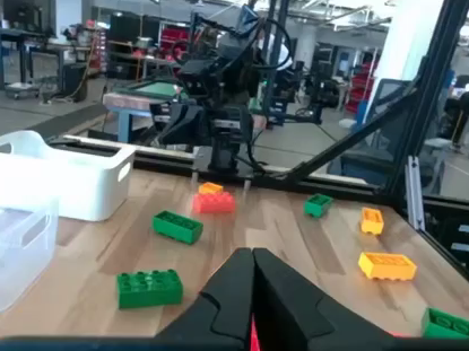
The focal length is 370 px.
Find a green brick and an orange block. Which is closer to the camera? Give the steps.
Green brick: pixel (149, 289), depth ≈ 36.0 cm
Orange block: pixel (391, 266), depth ≈ 47.1 cm
Compare the depths: 36.0 < 47.1
Closer: green brick
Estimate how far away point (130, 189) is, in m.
0.639
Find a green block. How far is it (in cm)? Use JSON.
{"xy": [443, 325], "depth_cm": 36.6}
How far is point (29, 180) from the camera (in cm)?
48.7
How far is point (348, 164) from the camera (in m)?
1.205
